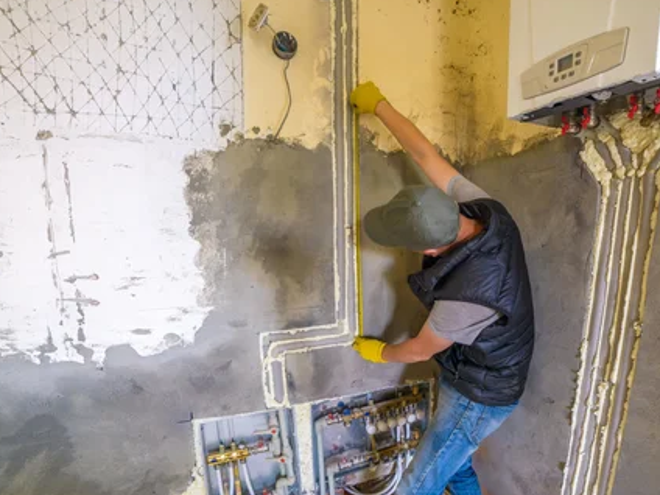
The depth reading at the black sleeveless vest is 129 centimetres.
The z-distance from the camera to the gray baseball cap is 123 centimetres.
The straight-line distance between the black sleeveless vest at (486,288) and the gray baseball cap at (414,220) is 29 centimetres.
